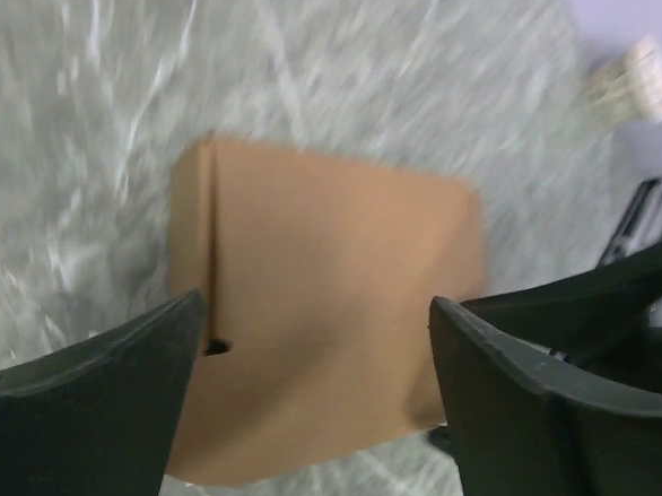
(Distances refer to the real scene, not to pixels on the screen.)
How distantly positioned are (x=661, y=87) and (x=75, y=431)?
0.623m

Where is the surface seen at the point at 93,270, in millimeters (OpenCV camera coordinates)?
(-111, 11, 204)

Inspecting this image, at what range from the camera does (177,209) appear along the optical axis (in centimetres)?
21.2

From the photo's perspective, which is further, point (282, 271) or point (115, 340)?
point (282, 271)

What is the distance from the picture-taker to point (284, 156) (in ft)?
0.676

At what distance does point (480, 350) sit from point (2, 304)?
192 mm

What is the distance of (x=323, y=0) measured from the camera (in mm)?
303

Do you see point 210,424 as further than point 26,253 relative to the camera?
No

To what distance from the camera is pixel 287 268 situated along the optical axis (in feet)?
0.638

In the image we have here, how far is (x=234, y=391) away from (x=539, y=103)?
0.423 m

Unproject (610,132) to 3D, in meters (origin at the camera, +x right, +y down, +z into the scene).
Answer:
(0.340, -0.140, 0.533)

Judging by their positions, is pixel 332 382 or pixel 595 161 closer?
pixel 332 382

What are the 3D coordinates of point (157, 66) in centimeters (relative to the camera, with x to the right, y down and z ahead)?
(-9.2, -9.6, 23.4)

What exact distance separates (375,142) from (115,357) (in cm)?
25.5

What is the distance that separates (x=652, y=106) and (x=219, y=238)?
507mm

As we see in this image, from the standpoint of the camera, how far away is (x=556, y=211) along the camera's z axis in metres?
0.438

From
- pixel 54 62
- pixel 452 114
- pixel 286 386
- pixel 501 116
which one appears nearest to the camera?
pixel 286 386

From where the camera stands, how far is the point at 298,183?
0.207 m

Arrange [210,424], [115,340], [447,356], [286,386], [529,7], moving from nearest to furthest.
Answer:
[115,340]
[447,356]
[210,424]
[286,386]
[529,7]

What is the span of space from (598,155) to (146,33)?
49.0 cm

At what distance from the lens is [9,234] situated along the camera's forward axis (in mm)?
188

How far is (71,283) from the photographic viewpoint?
0.199 m

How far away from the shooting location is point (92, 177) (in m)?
0.209
